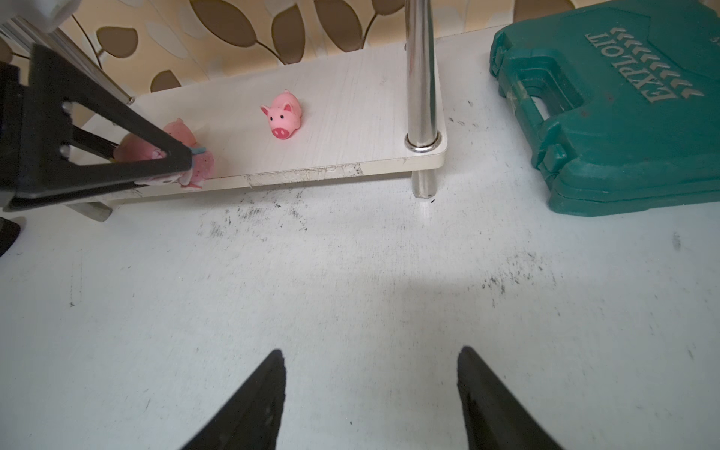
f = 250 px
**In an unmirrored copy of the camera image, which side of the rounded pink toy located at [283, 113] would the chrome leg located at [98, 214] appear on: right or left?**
left

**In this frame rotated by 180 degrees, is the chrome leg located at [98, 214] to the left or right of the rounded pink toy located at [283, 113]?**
right

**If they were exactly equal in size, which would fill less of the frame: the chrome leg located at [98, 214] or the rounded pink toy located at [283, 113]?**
the chrome leg

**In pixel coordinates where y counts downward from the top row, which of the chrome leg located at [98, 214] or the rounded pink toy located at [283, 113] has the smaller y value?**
the rounded pink toy

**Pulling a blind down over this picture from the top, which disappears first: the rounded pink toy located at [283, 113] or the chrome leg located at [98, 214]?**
the rounded pink toy

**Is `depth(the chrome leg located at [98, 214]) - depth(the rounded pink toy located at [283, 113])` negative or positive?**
positive

